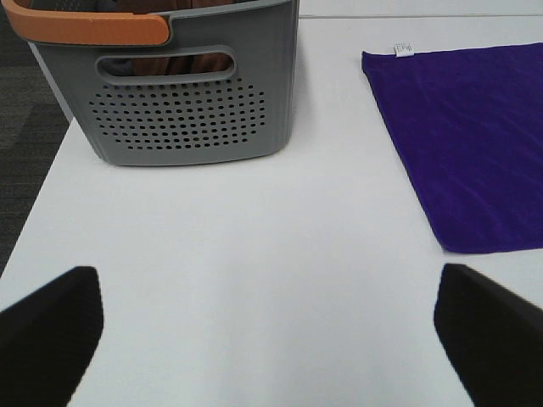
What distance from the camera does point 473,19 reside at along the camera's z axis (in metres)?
0.673

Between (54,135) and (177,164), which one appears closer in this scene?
(177,164)

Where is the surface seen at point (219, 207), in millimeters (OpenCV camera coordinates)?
(-54, 24, 444)

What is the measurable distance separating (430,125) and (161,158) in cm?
32.4

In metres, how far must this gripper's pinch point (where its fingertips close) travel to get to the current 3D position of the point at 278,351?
0.252

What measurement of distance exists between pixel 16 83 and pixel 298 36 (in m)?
1.694

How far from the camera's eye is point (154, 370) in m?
0.340

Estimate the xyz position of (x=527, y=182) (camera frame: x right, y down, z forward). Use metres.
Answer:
(0.280, -0.002, 0.460)

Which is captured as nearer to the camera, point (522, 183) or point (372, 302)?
point (372, 302)

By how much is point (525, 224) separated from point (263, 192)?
268mm

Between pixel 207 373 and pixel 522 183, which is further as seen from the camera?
pixel 522 183

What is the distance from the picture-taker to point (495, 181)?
18.14 inches

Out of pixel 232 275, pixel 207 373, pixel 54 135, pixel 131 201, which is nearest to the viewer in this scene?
pixel 207 373

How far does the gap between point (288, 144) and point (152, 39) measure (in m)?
0.216

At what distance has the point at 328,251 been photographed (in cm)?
40.8

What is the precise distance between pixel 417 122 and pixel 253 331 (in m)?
0.327

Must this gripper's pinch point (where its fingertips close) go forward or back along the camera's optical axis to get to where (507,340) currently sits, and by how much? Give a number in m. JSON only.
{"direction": "back", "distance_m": 0.030}

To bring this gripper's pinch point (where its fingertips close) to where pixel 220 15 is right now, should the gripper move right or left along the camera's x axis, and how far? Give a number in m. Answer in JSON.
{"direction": "left", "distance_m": 0.039}

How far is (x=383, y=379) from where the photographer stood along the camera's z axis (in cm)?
33.3

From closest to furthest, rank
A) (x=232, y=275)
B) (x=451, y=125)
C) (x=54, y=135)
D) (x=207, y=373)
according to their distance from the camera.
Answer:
1. (x=207, y=373)
2. (x=232, y=275)
3. (x=451, y=125)
4. (x=54, y=135)

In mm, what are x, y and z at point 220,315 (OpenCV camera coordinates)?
(-44, 115, 369)

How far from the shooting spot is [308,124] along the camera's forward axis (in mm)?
525

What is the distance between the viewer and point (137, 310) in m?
0.373

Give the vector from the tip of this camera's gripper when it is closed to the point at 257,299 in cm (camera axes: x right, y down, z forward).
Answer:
(-1.1, 7.2, 25.7)

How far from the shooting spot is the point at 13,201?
144.4 cm

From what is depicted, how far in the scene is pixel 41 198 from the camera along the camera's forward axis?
455 mm

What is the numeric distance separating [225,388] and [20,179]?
4.795 feet
